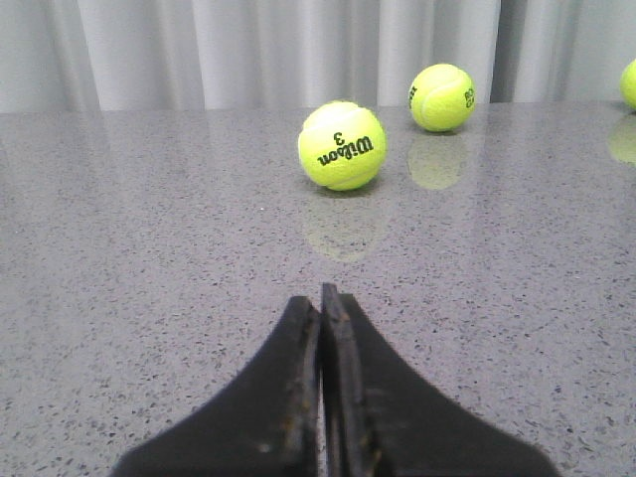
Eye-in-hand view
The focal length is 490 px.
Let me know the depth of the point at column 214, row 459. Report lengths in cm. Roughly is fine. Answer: It's roughly 6 centimeters from the lens.
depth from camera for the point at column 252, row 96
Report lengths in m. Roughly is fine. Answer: Roughly 0.68 meters from the viewpoint.
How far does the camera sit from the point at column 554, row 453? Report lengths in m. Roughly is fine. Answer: 0.17 meters, roughly.
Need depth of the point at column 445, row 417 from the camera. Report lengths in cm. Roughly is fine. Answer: It's about 7 centimeters away.
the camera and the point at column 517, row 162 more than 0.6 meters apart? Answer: Nope
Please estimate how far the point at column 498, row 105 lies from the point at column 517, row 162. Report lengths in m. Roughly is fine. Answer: Best guess: 0.21 meters.
